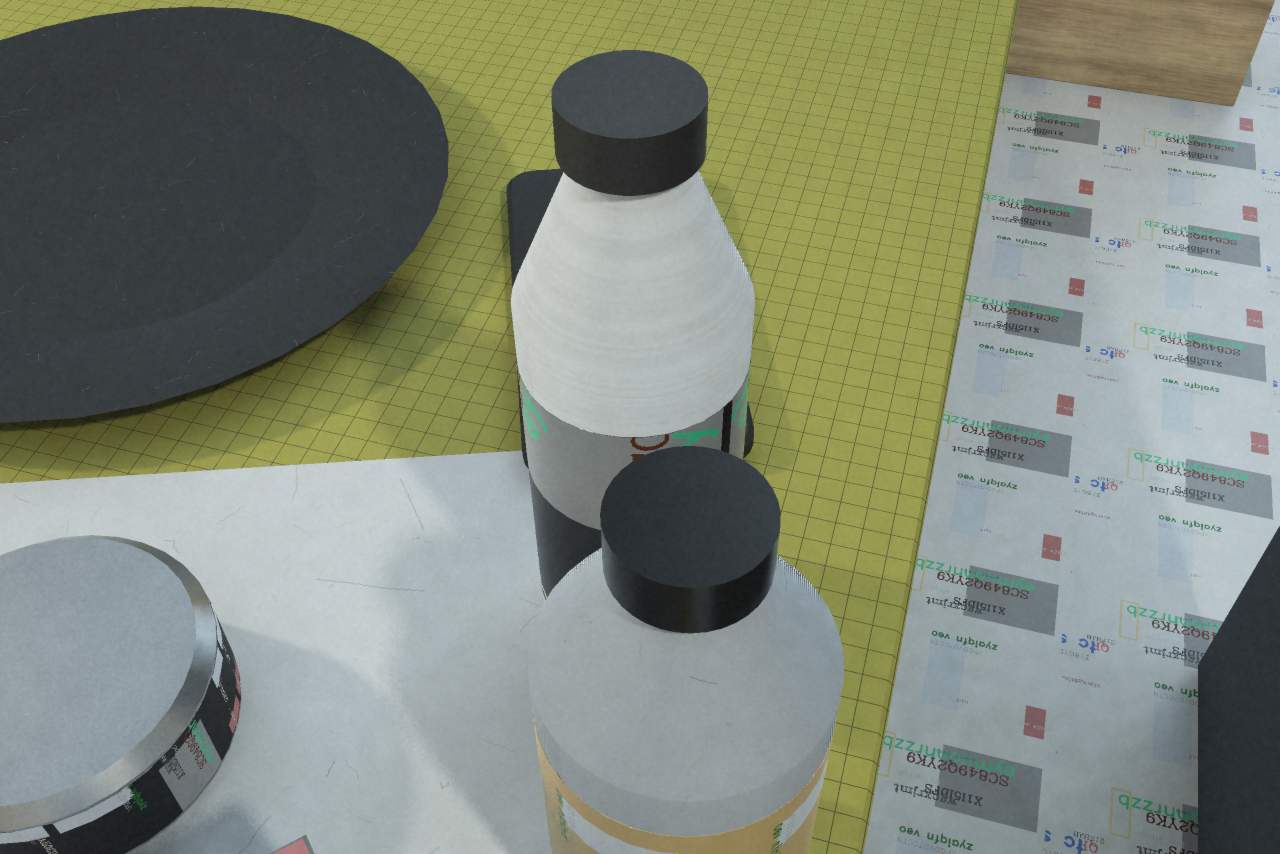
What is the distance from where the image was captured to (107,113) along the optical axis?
0.534 m

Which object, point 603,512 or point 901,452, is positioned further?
point 901,452

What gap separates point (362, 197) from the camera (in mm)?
484

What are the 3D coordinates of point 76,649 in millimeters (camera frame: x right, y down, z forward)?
(-141, 56, 321)

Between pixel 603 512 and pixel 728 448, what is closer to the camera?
pixel 603 512

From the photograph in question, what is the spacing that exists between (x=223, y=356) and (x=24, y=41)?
0.752ft

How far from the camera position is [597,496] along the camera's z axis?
29.5 centimetres

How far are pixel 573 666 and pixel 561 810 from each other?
0.042 m

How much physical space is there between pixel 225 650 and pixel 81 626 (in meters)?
0.036

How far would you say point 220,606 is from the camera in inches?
14.61

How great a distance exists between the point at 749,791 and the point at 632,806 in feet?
0.070

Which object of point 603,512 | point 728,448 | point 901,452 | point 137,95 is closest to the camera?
point 603,512

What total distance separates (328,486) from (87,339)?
111 mm

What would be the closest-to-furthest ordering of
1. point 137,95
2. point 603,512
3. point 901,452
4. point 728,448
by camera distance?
point 603,512
point 728,448
point 901,452
point 137,95

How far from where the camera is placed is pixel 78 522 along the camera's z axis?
1.287 feet

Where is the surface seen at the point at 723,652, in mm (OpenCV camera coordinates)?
(14, 38, 218)

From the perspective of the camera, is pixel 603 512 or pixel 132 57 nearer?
pixel 603 512

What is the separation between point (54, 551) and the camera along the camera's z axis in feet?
1.119

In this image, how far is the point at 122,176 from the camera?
1.655 ft

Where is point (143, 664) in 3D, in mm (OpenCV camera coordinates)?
(-123, 59, 317)

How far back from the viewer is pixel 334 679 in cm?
35.5

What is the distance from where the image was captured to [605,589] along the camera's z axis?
225mm
